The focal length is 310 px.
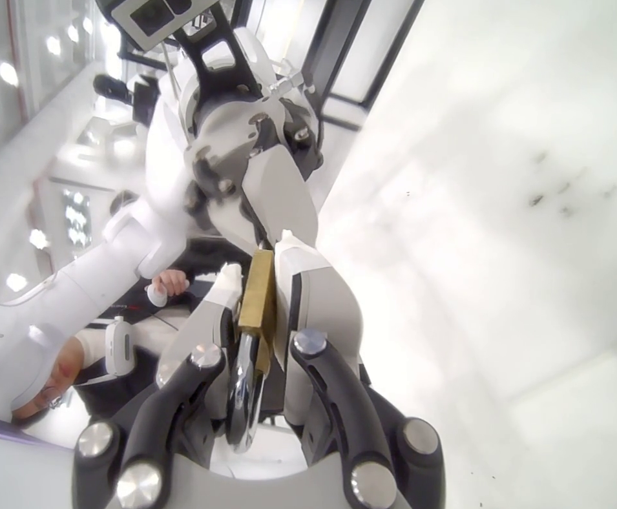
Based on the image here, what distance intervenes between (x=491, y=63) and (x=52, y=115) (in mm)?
5570

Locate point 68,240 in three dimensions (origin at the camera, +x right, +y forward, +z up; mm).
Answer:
(-3709, 4356, 234)

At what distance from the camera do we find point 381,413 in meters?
0.08

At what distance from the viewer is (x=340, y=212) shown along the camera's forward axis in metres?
0.52

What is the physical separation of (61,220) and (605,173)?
5607mm

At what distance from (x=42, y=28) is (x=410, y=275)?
5596mm

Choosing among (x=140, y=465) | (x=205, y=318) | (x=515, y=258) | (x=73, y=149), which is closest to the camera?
(x=140, y=465)

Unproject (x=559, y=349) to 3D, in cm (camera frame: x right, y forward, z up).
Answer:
(16.9, 21.7, -6.4)

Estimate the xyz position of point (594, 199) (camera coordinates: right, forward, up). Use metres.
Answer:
(0.186, 0.216, 0.035)

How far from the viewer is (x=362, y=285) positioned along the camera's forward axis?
43.2 centimetres

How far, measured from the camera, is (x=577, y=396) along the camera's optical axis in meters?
0.20

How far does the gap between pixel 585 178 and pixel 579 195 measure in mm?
12

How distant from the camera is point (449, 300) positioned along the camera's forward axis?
30.4 cm

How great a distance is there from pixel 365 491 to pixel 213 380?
0.04 metres

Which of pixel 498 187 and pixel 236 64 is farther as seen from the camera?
pixel 498 187

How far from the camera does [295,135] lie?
176 mm

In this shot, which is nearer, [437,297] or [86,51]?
[437,297]

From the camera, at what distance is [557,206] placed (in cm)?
23.6

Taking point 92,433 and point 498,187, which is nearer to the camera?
point 92,433

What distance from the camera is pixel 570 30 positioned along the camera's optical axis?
24.3 cm

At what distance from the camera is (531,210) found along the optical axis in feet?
0.83

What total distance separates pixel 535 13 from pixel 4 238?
506.5cm

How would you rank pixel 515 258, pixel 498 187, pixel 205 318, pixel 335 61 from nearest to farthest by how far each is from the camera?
pixel 205 318
pixel 515 258
pixel 498 187
pixel 335 61
